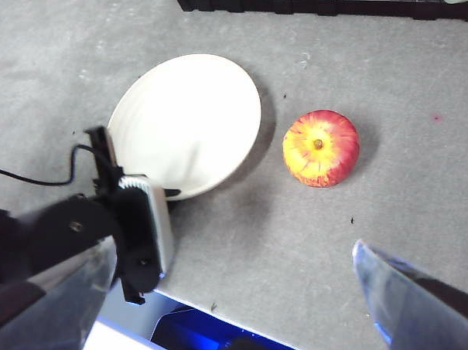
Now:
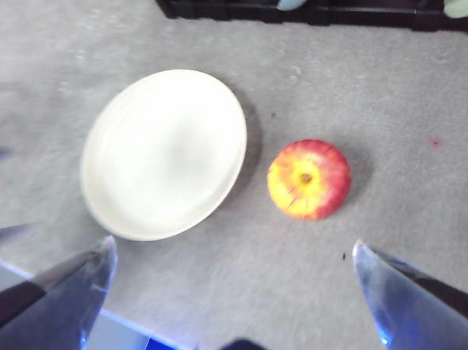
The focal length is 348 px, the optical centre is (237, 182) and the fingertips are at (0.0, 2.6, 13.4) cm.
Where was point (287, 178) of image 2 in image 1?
[301, 144]
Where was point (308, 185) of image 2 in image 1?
[321, 149]
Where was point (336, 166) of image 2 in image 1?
[346, 132]
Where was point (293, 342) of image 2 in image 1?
[305, 297]
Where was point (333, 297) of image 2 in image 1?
[342, 257]
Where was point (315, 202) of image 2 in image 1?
[327, 164]
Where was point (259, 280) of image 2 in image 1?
[273, 243]
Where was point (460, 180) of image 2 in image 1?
[459, 150]
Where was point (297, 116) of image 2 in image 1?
[307, 96]
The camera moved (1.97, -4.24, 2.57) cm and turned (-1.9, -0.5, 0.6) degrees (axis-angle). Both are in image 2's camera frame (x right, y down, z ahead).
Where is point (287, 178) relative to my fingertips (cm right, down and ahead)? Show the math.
In image 1: (301, 144)
Lens distortion: small
With the camera's turn undone = (301, 144) rotated by (1.9, 0.5, -0.6) degrees = (304, 132)
Parallax in y = 132 - 178 = -46 px
Pixels from centre = 132 - 182 = -50 px
Depth = (focal length * move down - pixels from centre * move ahead) / parallax = (348 * (-4.24) - (-50) * 2.57) / (-46) = (-1475.52 - (-128.5)) / (-46) = -1347.02 / (-46) = 29.3 cm
Right of the camera = (x - centre x) * depth / focal length = (287 - 237) * 29.3 / 348 = 4.2 cm
Down from the camera = (y - centre y) * depth / focal length = (178 - 182) * 29.3 / 348 = -0.3 cm
From the fingertips = (right, down, depth) - fingertips = (4.2, -0.3, 29.3) - (0.0, 2.6, 13.4) = (4.2, -2.9, 15.9) cm
Between the fingers? no
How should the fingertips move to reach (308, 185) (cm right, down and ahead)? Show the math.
In image 1: (321, 149)
Lens distortion: small
With the camera's turn undone = (321, 149) rotated by (1.9, 0.5, -0.6) degrees = (324, 136)
Parallax in y = 136 - 185 = -49 px
Pixels from centre = 136 - 182 = -46 px
Depth = (focal length * move down - pixels from centre * move ahead) / parallax = (348 * (-4.24) - (-46) * 2.57) / (-49) = (-1475.52 - (-118.22)) / (-49) = -1357.3 / (-49) = 27.7 cm
Right of the camera = (x - centre x) * depth / focal length = (308 - 237) * 27.7 / 348 = 5.7 cm
Down from the camera = (y - centre y) * depth / focal length = (185 - 182) * 27.7 / 348 = 0.2 cm
From the fingertips = (right, down, depth) - fingertips = (5.7, 0.2, 27.7) - (0.0, 2.6, 13.4) = (5.7, -2.4, 14.3) cm
Between the fingers? no
